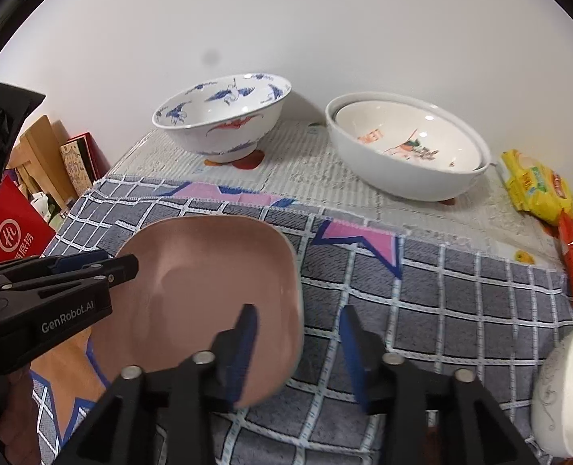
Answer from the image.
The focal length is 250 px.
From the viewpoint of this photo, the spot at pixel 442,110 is 265mm away.
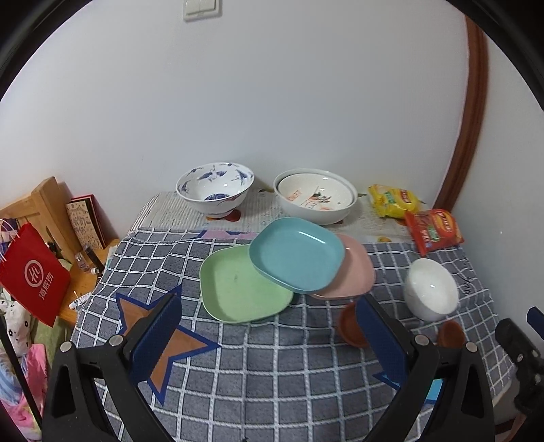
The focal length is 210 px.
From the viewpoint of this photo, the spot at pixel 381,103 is 407mm away.
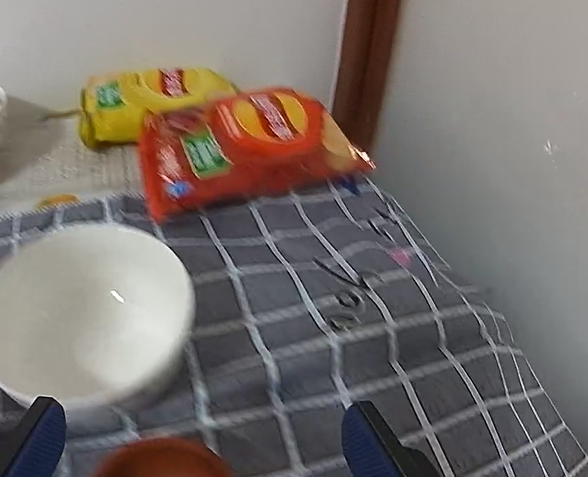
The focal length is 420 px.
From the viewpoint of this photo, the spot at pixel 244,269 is 300mm away.
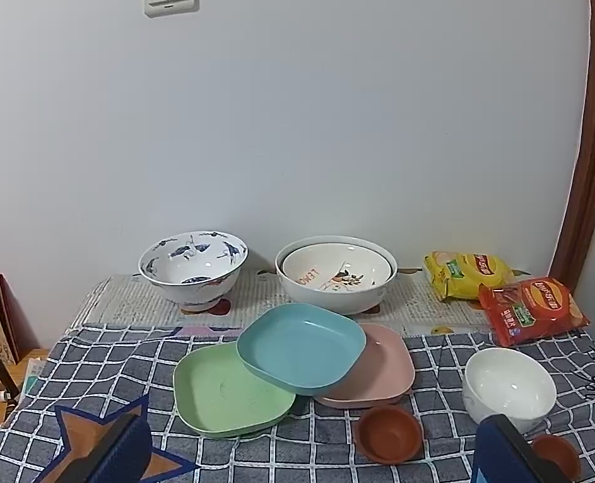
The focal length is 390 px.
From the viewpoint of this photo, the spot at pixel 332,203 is 698mm away.
